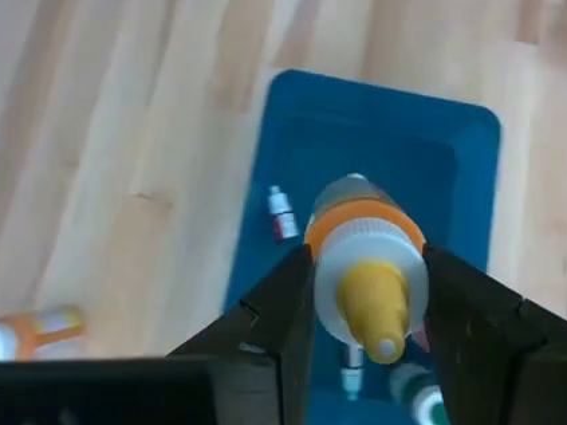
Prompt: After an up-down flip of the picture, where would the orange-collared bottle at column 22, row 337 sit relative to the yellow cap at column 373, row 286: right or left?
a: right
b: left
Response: b

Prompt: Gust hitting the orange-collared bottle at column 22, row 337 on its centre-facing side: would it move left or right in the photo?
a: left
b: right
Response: a

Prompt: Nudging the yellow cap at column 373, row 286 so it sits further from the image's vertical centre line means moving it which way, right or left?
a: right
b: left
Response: a

